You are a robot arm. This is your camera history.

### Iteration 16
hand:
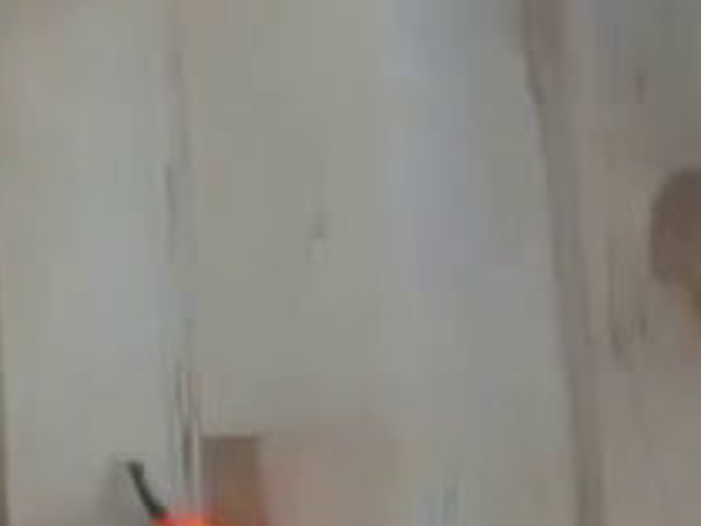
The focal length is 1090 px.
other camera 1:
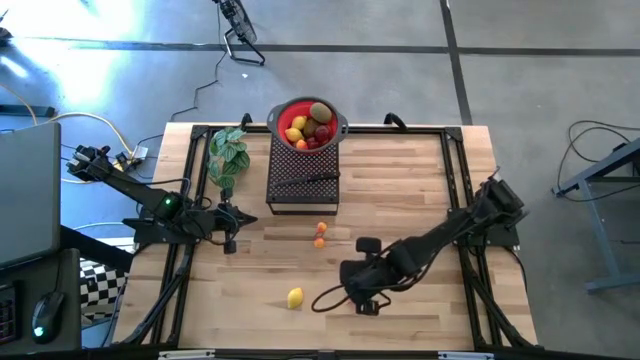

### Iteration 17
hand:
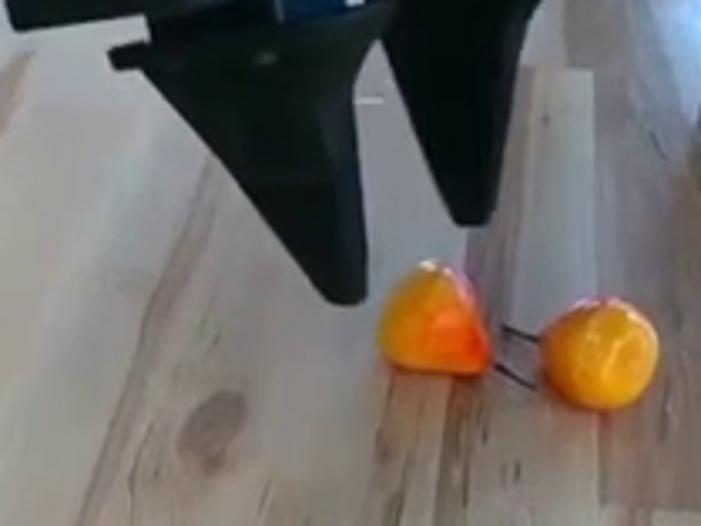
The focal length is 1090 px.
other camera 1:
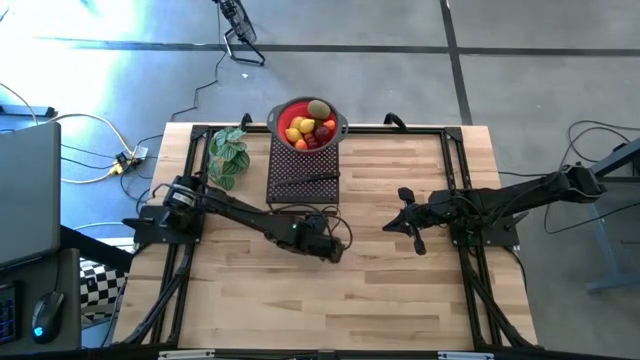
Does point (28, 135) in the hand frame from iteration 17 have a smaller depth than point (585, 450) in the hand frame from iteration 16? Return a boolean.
False
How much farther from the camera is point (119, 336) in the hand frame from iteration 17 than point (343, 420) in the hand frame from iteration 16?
9.9 centimetres.
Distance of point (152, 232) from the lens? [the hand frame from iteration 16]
Around 24.4 centimetres.
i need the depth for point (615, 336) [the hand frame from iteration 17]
Around 30.5 centimetres.
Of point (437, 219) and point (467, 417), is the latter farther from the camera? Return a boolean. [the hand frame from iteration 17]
False
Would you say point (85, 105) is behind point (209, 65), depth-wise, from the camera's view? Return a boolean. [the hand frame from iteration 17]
True
